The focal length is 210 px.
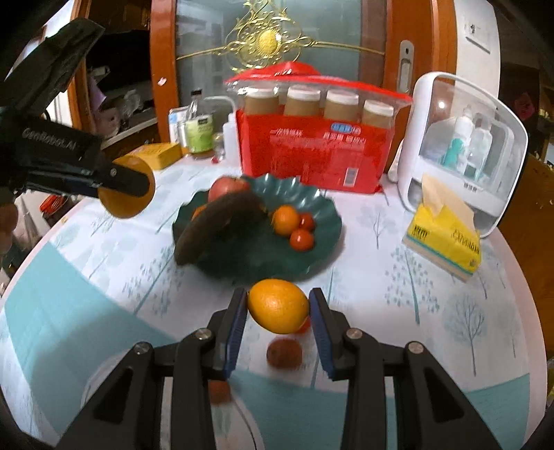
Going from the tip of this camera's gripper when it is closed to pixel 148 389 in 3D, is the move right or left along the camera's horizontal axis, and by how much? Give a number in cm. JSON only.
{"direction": "left", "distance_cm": 4.3}

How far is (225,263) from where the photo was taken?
0.25 m

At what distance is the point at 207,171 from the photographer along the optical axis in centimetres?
47.1

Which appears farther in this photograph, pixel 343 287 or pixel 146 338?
pixel 343 287

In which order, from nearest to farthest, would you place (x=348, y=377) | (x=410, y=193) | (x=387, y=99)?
1. (x=348, y=377)
2. (x=387, y=99)
3. (x=410, y=193)

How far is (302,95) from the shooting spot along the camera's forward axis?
28.0 centimetres

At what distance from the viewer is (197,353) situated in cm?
6.3

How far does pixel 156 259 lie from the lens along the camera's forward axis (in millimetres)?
262

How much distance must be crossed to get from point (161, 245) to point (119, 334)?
148mm

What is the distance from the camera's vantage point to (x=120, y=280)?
0.755 feet

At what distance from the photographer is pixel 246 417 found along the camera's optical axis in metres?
0.13

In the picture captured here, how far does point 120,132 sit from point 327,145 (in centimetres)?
149.7

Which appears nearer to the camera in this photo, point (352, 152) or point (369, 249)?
point (369, 249)

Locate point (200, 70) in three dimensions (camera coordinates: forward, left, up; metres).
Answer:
(0.459, 0.236, 0.510)

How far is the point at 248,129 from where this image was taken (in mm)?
331

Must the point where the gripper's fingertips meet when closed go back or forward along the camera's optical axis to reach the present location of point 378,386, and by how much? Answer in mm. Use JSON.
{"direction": "back", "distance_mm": 83}

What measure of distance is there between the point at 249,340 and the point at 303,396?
0.08 metres

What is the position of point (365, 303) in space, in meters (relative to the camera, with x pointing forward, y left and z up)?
(0.221, -0.101, -0.075)

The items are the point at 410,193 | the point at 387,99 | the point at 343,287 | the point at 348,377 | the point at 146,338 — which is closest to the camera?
the point at 348,377

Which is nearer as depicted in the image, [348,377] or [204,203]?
[348,377]

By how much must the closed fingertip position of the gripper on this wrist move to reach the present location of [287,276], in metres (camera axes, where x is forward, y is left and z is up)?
(0.116, -0.010, -0.009)

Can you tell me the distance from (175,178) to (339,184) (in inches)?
14.61

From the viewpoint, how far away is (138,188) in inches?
5.07

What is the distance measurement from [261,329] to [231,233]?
0.474 ft

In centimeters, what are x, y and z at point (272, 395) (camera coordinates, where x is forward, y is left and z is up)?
(14.9, 0.5, -13.9)

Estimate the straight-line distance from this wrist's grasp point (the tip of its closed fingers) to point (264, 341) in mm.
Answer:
90

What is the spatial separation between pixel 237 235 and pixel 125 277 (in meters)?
0.18
